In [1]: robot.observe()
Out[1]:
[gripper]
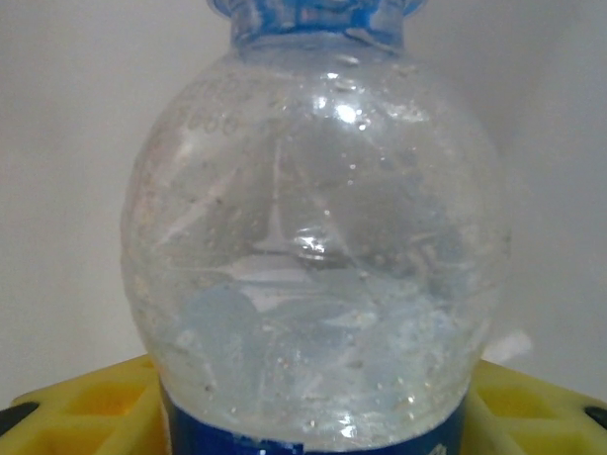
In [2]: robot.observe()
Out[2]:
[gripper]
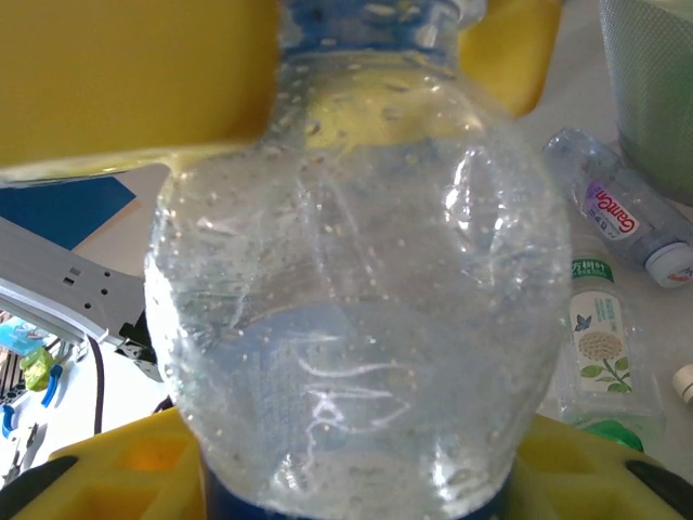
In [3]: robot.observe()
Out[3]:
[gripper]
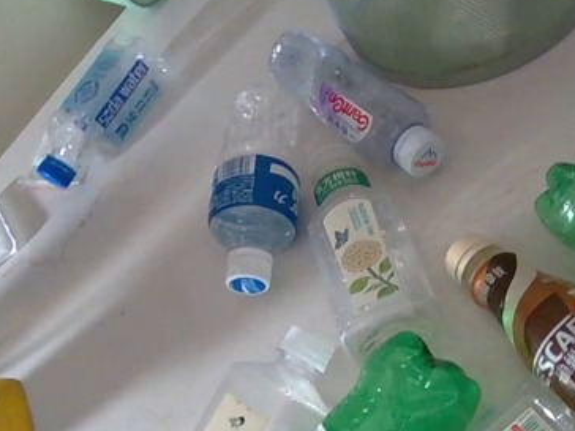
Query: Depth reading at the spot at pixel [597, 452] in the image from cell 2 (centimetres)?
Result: 6.6
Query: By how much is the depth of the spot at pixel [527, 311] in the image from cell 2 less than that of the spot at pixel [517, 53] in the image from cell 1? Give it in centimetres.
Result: 3.0
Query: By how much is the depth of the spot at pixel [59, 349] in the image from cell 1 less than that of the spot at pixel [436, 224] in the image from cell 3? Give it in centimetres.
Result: 28.7
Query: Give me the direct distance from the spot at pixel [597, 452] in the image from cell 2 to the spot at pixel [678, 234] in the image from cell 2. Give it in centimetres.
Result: 32.6
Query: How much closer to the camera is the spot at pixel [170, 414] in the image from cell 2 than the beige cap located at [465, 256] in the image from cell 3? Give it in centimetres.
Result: 28.0
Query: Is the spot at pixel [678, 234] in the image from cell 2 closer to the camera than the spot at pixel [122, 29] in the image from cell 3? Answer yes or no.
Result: yes
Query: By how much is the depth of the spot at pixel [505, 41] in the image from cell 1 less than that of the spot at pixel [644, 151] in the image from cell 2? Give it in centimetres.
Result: 27.5
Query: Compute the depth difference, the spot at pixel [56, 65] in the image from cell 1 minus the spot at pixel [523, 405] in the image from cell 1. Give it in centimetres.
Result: 3.3
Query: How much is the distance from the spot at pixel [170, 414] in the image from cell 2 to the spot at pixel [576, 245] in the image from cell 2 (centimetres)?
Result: 35.8
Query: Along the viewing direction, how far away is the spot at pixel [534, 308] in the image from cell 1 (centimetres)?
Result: 10.3
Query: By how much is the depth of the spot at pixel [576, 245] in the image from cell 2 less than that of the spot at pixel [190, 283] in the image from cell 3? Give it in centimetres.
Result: 13.3
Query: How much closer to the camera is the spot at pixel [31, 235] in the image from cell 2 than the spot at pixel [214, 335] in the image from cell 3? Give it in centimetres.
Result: 8.6
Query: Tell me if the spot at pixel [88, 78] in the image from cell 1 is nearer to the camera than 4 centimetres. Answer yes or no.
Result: no
